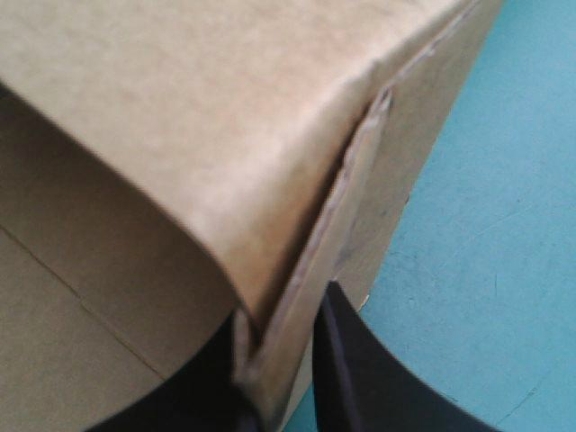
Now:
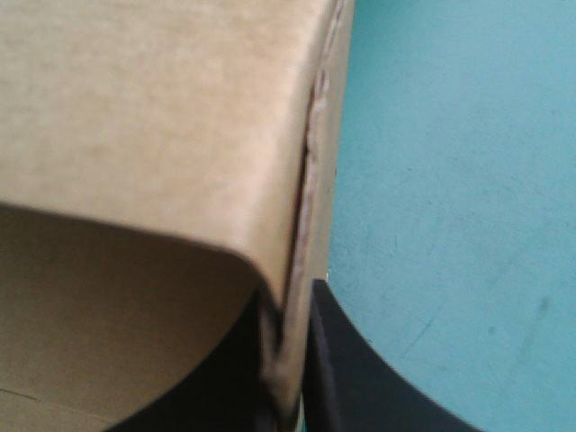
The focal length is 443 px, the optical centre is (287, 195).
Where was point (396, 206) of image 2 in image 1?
[499, 240]
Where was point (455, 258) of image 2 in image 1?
[570, 315]
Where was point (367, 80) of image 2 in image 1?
[474, 95]
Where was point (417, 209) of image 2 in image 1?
[525, 248]
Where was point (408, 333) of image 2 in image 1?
[504, 398]
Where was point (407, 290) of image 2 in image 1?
[506, 344]
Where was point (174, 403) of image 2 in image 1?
on the gripper
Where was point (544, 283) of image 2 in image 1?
out of view
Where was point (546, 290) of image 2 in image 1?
out of view
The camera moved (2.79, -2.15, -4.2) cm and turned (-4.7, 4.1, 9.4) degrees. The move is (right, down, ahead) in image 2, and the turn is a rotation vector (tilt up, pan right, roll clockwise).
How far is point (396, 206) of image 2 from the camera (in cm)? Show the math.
Match in image 1: (499, 240)
Lens distortion: small
With the camera's turn undone = (499, 240) rotated by (4.7, -4.1, -9.4) degrees = (462, 171)
Shift in x = 462 - 396 = 66 px
Pixels from centre = 462 - 287 = 175 px
Depth = (focal length * move right - pixels from centre * move ahead) / shift = (443 * 2.79 - 175 * (-4.2)) / 66 = (1235.97 - (-735)) / 66 = 1970.97 / 66 = 29.9 cm
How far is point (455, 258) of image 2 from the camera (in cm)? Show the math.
Match in image 1: (570, 315)
Lens distortion: small
With the camera's turn undone = (570, 315) rotated by (4.7, -4.1, -9.4) degrees = (536, 230)
Shift in x = 536 - 455 = 81 px
Pixels from centre = 536 - 287 = 249 px
Depth = (focal length * move right - pixels from centre * move ahead) / shift = (443 * 2.79 - 249 * (-4.2)) / 81 = (1235.97 - (-1045.8)) / 81 = 2281.77 / 81 = 28.2 cm
